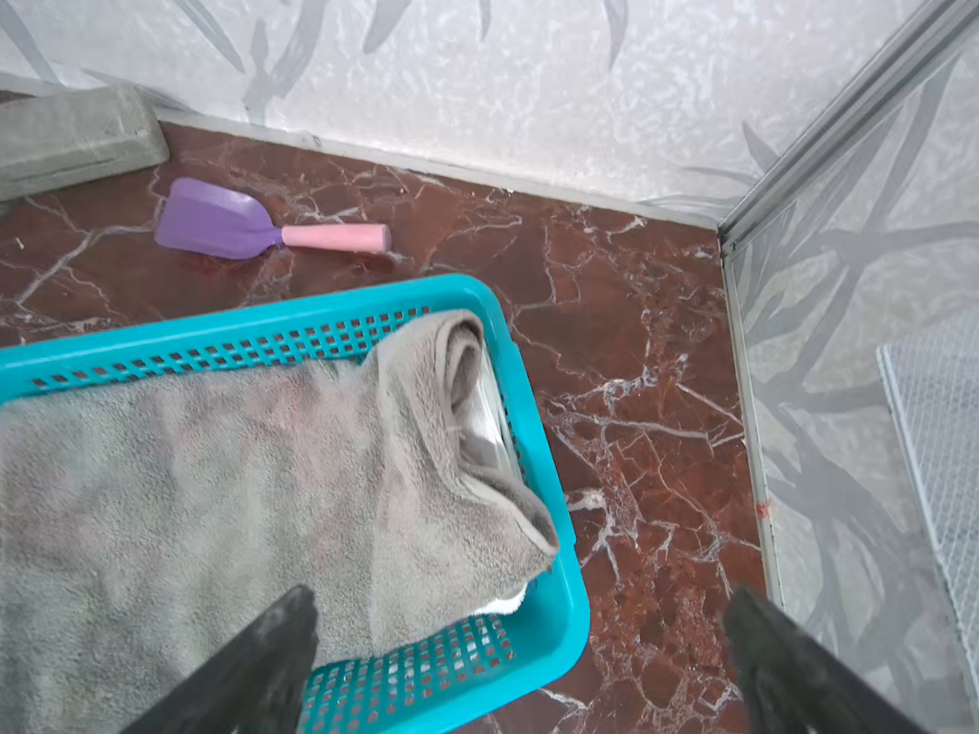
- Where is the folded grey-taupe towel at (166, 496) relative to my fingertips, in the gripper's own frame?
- 9.0 inches to the left, 4.1 inches down, 5.8 inches forward.
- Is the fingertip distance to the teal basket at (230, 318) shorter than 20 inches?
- Yep.
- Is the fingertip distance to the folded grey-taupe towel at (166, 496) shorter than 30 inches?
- Yep.
